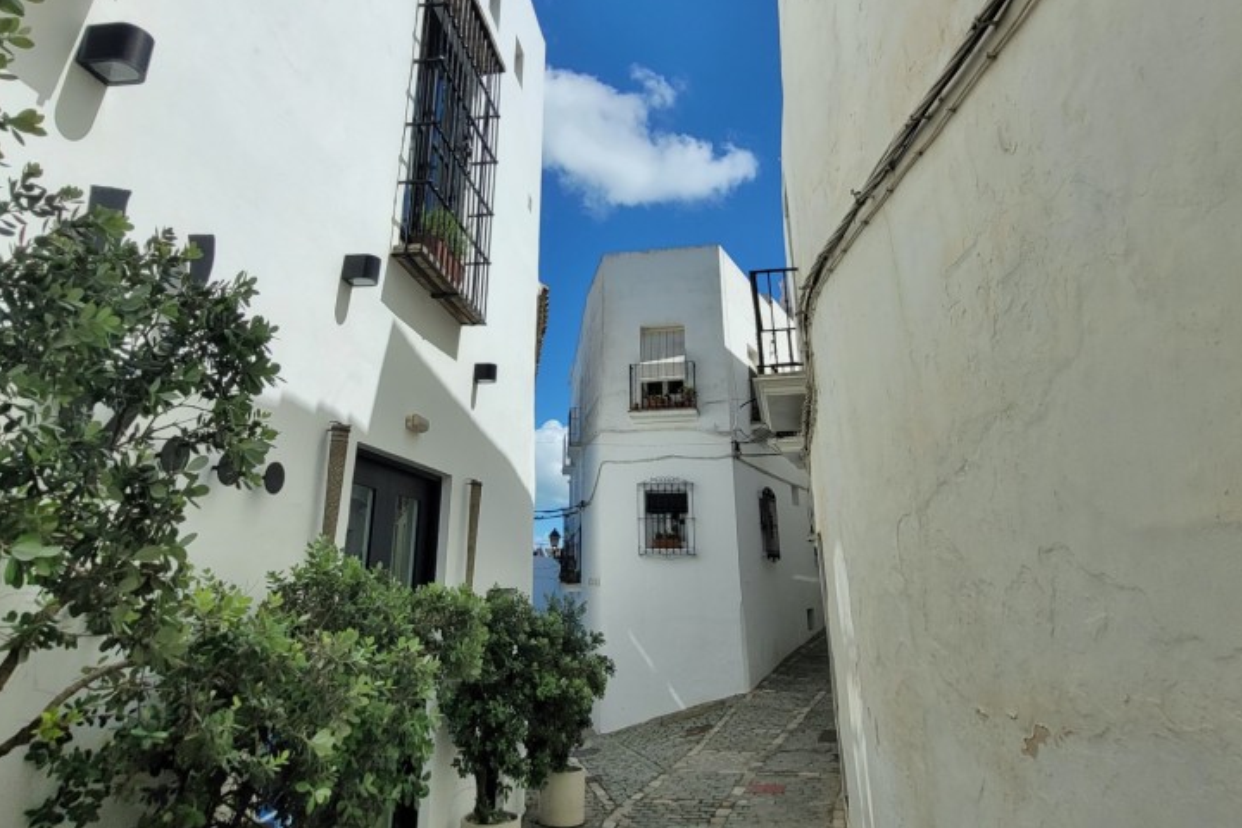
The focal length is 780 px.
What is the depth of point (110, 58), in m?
2.69
